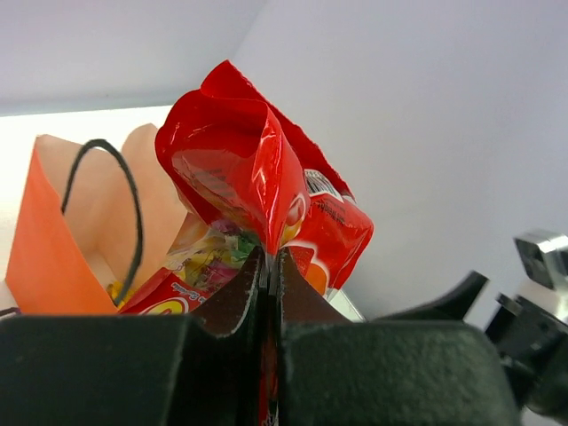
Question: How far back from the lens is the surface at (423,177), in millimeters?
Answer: Its depth is about 642 mm.

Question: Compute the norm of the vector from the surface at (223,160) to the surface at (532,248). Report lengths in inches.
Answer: Close to 10.7 in.

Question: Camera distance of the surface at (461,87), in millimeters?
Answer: 565 mm or so.

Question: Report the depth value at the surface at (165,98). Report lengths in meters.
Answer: About 0.756 m from the camera.

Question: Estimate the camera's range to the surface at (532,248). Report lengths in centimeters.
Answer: Around 27.8 cm.

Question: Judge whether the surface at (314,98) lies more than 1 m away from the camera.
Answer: no

